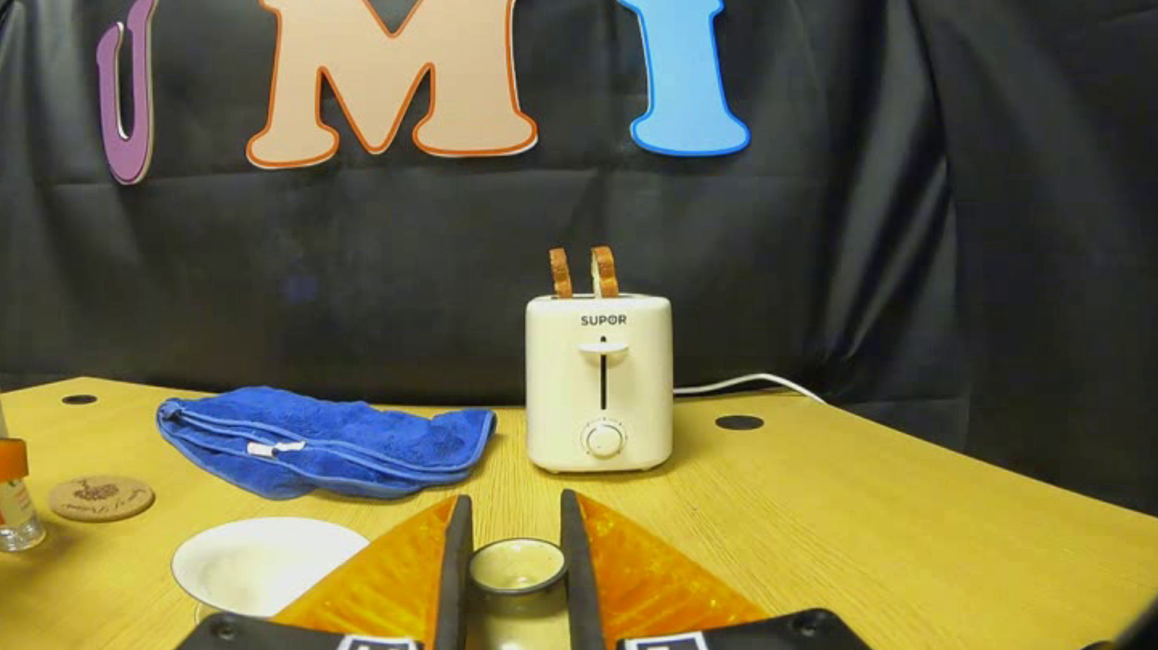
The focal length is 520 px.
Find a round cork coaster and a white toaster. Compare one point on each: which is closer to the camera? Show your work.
Round cork coaster: pixel (110, 496), depth ≈ 27.6 cm
White toaster: pixel (595, 333), depth ≈ 44.3 cm
Comparison: 27.6 < 44.3
Closer to the camera: round cork coaster
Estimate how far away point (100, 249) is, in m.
0.60
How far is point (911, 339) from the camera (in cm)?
63.8
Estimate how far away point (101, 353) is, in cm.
64.8
